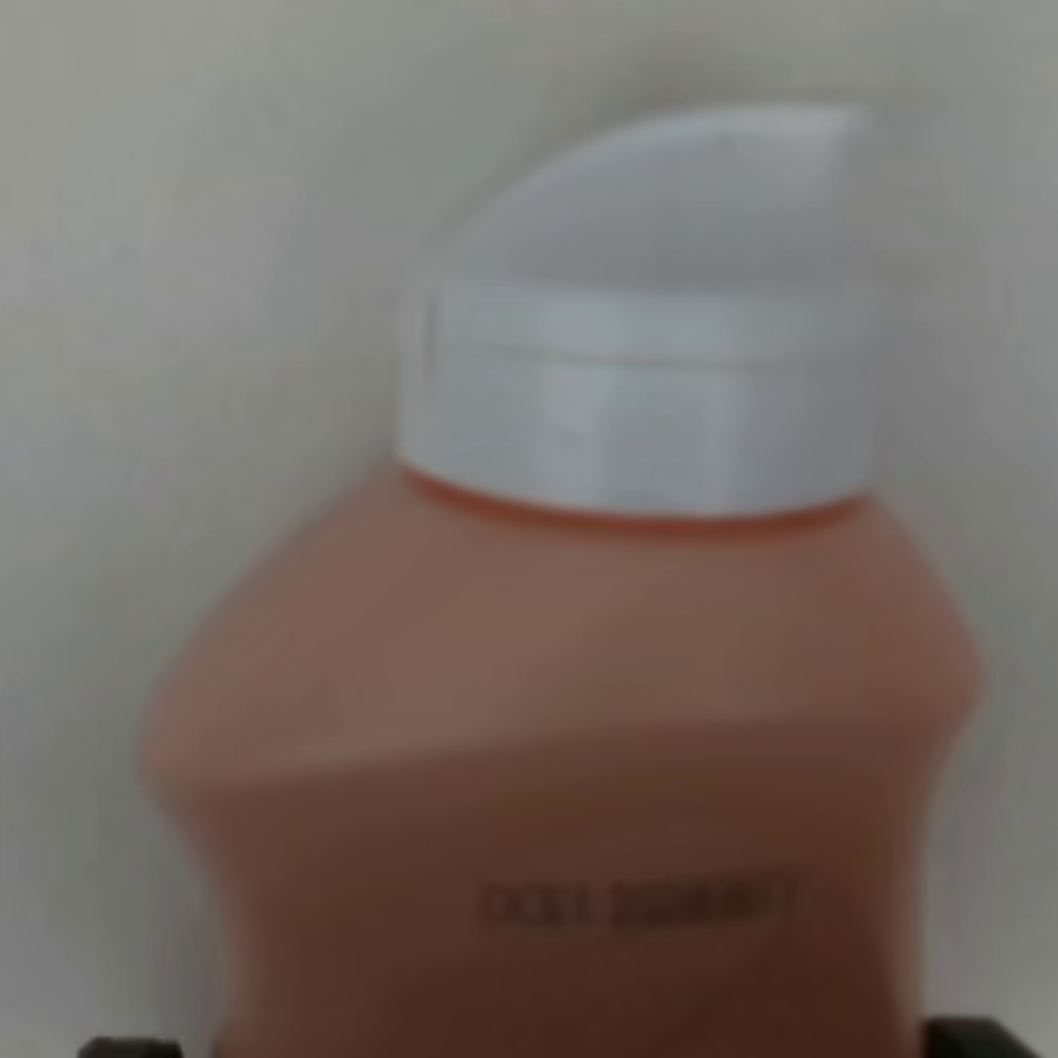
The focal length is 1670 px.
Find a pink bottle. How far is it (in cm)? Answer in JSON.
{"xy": [544, 770], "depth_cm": 9.8}
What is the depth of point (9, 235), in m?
0.108
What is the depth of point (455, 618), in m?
0.103
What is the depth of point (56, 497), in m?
0.115
